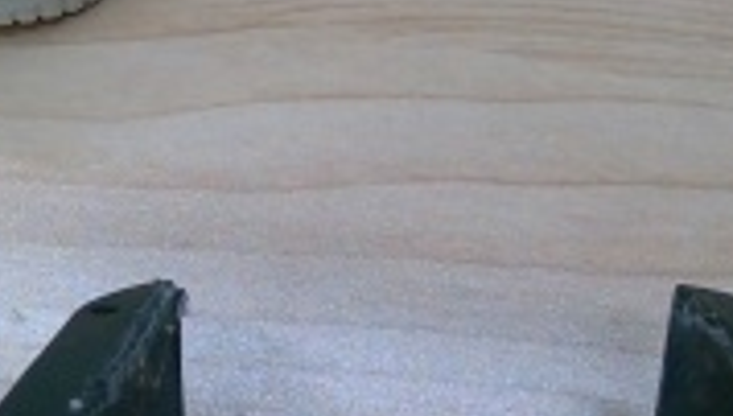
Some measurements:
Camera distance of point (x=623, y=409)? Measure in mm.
109
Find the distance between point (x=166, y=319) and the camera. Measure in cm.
8.7
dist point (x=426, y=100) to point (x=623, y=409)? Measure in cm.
5.5
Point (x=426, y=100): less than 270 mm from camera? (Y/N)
Y.
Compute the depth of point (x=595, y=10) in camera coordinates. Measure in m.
0.151
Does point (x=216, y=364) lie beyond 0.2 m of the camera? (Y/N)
N.
